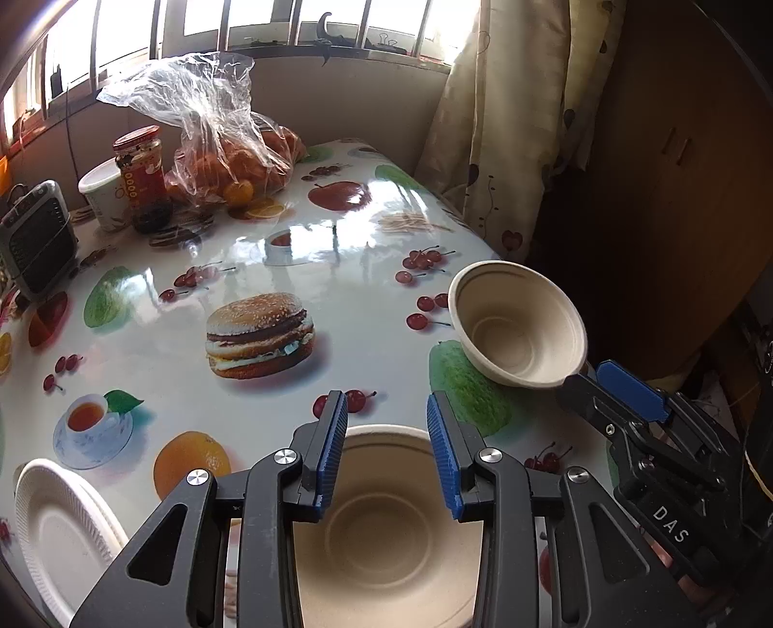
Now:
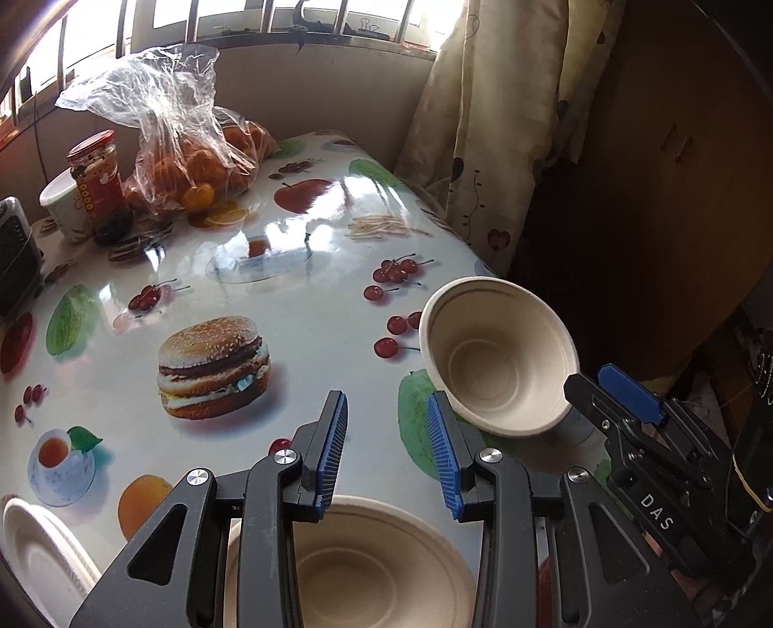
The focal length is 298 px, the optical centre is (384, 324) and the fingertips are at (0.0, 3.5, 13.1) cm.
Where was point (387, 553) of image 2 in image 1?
[423, 495]
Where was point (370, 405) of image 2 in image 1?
[403, 367]
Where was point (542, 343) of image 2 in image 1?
[553, 320]
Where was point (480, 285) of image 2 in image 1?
[497, 267]
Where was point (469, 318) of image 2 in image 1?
[488, 298]
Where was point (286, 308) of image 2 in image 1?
[325, 287]
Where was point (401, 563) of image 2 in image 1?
[436, 506]
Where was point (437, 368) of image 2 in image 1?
[465, 332]
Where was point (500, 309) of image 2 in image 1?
[515, 290]
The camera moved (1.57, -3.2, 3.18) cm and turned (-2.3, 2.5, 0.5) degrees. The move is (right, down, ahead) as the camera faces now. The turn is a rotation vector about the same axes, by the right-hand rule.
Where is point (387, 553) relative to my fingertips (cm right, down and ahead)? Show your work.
Match in image 1: (423, 495)
Lens distortion: too large to triangulate
Depth by eye ≈ 12.8 cm
Right of the camera ≈ 0.2 cm
Down from the camera ≈ 12.6 cm
Offset = (right, down, depth) − fingertips = (0.2, 12.6, 12.8) − (0.0, 3.5, 13.1) = (0.2, 9.1, -0.3) cm
Between the fingers? no
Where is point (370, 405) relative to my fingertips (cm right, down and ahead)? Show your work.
Match in image 1: (403, 367)
Lens distortion: small
Without the rotation = (403, 367) rotated by (2.3, -2.5, -0.5) degrees = (390, 355)
Shift in y = 355 − 405 = -50 px
Pixels from centre = 355 − 324 = 31 px
Depth = (focal length × move down − pixels from centre × move ahead) ÷ shift = (298 × (-3.2) − 31 × 3.18) ÷ (-50) = (-953.6 − 98.58) ÷ (-50) = -1052.18 ÷ (-50) = 21.0 cm
Right of the camera ≈ -1.0 cm
Down from the camera ≈ 5.9 cm
Offset = (right, down, depth) − fingertips = (-1.0, 5.9, 21.0) − (0.0, 3.5, 13.1) = (-1.0, 2.4, 7.9) cm
Between the fingers? no
